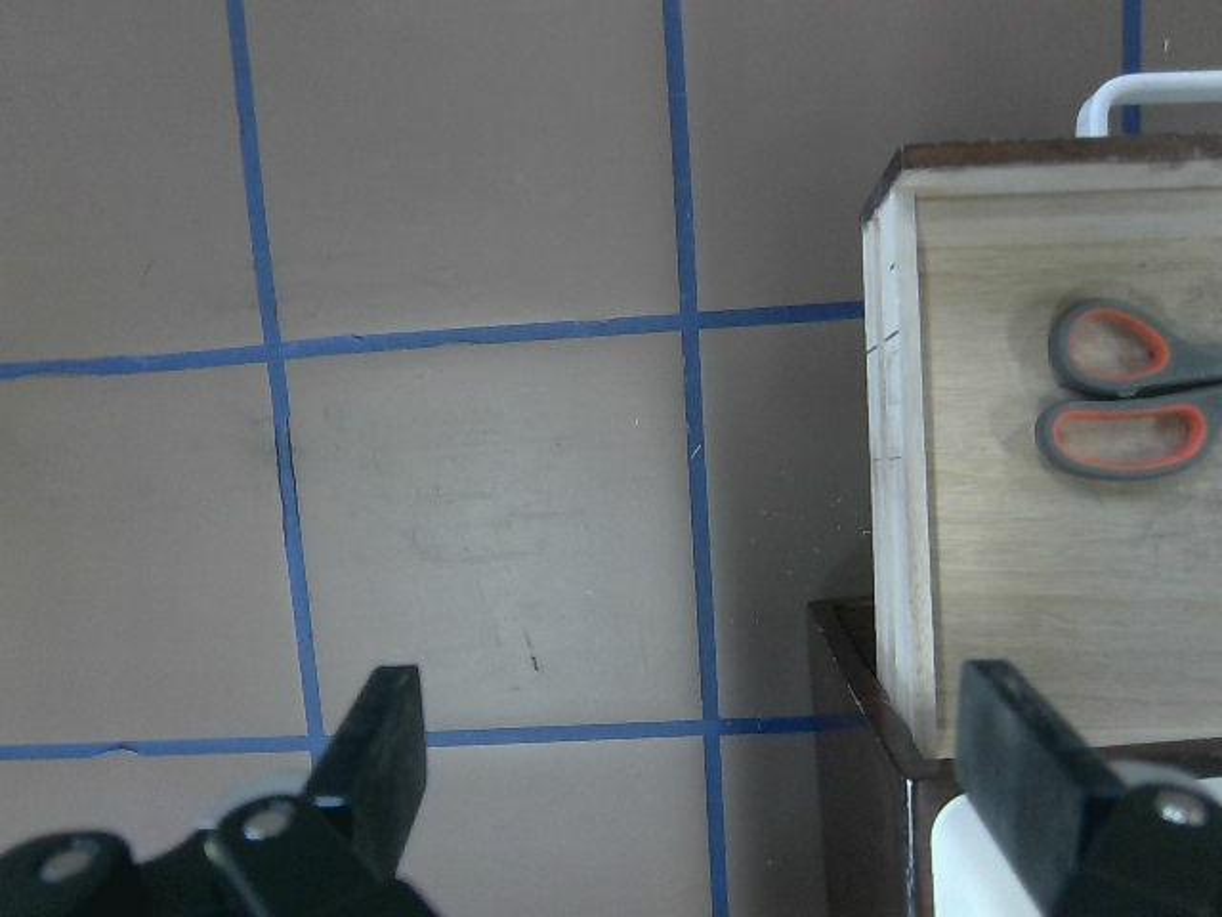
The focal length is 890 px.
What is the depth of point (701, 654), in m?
0.518
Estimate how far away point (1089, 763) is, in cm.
11.0
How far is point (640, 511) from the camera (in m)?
0.510
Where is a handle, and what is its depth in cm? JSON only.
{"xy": [1142, 438], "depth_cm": 38.0}
